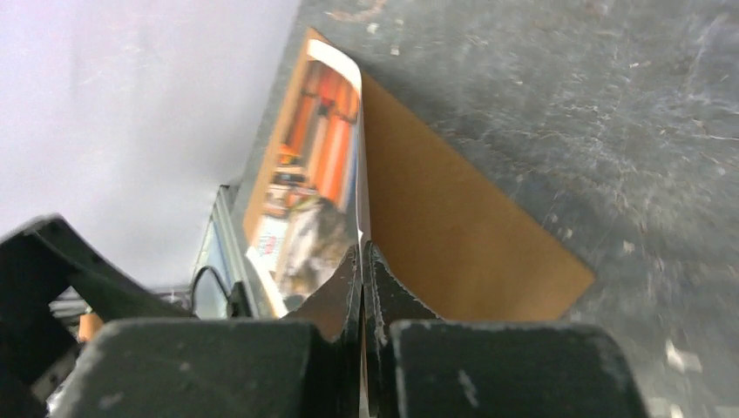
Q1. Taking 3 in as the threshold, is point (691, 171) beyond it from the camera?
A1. yes

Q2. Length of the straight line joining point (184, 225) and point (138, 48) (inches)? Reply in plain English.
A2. The distance of point (184, 225) from point (138, 48) is about 13.1 in.

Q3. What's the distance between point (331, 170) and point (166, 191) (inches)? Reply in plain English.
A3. distance from point (331, 170) to point (166, 191) is roughly 16.9 in

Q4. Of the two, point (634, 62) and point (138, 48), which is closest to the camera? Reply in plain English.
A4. Of point (634, 62) and point (138, 48), the shallower in depth is point (634, 62).

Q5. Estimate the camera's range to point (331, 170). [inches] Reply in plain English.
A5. The depth of point (331, 170) is 14.3 in.

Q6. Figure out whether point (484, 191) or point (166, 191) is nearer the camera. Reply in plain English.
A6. Of point (166, 191) and point (484, 191), the shallower in depth is point (484, 191).

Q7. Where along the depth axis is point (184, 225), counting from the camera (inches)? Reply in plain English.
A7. The scene depth at point (184, 225) is 28.2 in.

